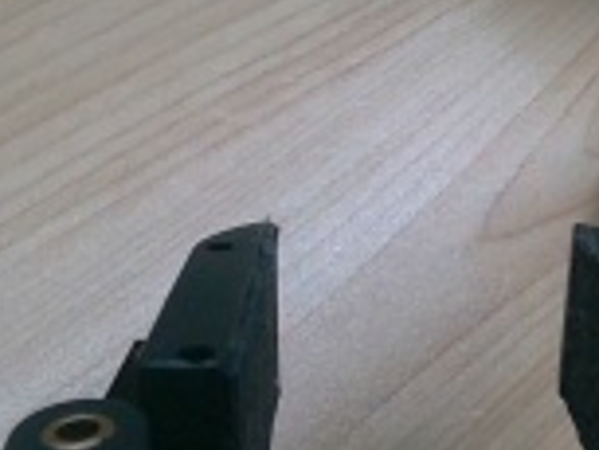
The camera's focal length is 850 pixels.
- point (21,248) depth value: 6.0 in.
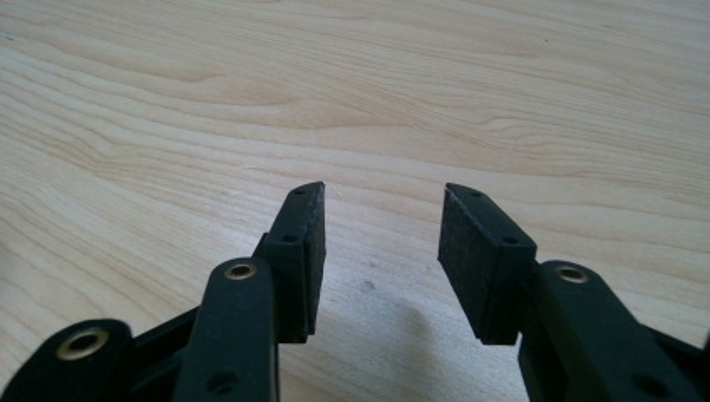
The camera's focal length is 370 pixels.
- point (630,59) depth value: 8.8 in.
